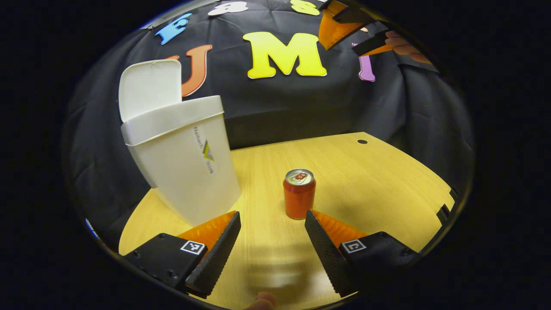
Which side should I shove the white bin @ (173, 129) from, right or left, so it slides out of the frame across the closer side edge?
Right
To shove the white bin @ (173, 129) toward the middle of the image, which side of it do you press on, right or left?
Left
